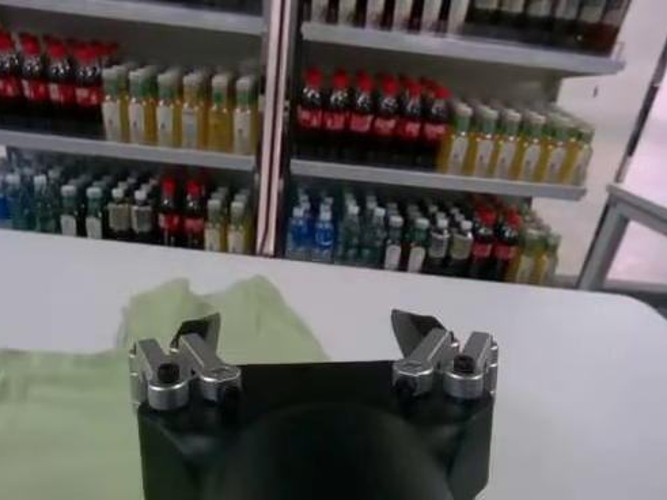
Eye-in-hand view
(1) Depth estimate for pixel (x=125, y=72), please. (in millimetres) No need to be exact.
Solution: 1255
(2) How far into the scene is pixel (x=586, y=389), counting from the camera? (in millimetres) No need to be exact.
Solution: 377
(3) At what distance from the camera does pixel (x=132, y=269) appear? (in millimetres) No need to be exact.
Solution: 454
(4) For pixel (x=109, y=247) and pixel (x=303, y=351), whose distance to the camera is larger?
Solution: pixel (x=109, y=247)
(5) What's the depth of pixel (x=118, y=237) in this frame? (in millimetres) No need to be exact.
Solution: 1359
